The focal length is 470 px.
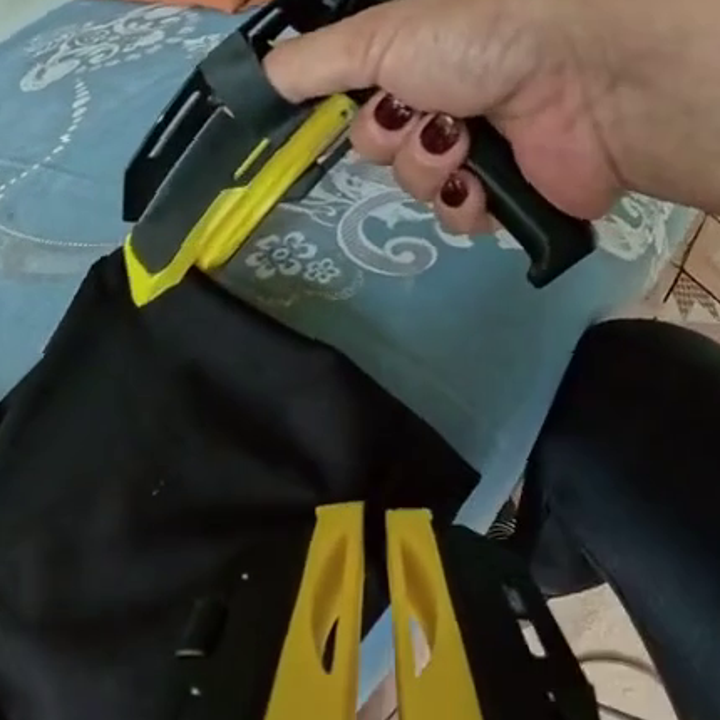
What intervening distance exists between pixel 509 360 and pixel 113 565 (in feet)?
1.104

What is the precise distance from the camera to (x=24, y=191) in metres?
0.531

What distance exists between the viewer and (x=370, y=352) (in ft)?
1.225

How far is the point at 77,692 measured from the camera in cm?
22.6

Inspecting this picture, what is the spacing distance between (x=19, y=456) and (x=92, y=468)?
73 mm

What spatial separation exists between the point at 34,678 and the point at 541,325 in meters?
0.487

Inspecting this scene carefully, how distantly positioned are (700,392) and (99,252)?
1.832 ft

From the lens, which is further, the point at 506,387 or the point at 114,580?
the point at 506,387

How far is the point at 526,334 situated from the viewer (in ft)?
1.283

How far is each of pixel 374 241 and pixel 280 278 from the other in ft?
0.295

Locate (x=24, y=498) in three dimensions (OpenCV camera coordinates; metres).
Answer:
(-0.260, 0.085, 0.301)

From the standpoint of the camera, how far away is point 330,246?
17.04 inches

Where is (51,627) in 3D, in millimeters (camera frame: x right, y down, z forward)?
(-223, 166, 251)

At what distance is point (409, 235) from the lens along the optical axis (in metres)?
0.439

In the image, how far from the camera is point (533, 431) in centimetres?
37.0

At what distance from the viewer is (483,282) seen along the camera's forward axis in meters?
0.411

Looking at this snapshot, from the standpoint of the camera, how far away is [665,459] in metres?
0.302

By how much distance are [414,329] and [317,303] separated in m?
0.082

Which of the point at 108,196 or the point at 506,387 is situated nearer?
the point at 506,387

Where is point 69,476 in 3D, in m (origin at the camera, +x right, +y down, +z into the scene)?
(-0.219, 0.072, 0.311)

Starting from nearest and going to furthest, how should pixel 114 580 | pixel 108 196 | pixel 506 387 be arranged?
pixel 114 580 → pixel 506 387 → pixel 108 196

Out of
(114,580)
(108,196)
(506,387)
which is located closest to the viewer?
(114,580)
